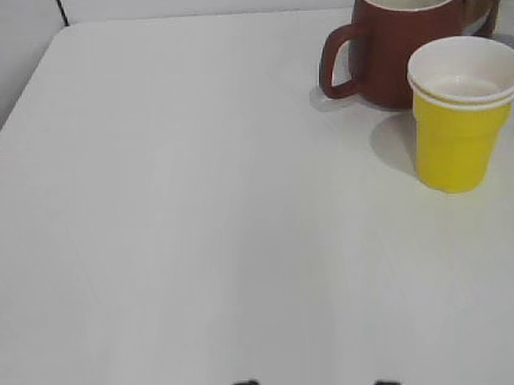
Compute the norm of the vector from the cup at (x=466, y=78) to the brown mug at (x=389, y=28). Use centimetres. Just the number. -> 7.3
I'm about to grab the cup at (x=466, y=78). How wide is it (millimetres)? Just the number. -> 59
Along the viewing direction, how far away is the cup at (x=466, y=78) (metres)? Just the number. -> 0.404
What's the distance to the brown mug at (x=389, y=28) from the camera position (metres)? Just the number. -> 0.434
